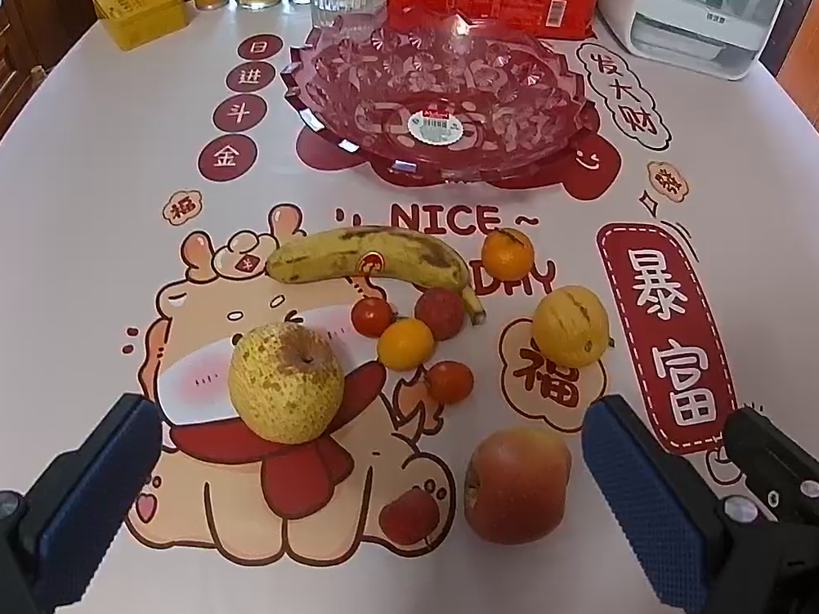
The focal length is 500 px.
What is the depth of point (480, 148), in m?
0.446
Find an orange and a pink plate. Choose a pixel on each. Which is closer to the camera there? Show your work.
Orange: at (507, 251), depth: about 34.1 cm
Pink plate: at (452, 100), depth: about 48.9 cm
Comparison: 34.1 < 48.9
Closer: orange
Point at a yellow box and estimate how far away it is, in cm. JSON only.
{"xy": [139, 7], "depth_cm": 54.5}
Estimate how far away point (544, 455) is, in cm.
23.0
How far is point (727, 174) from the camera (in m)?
0.450
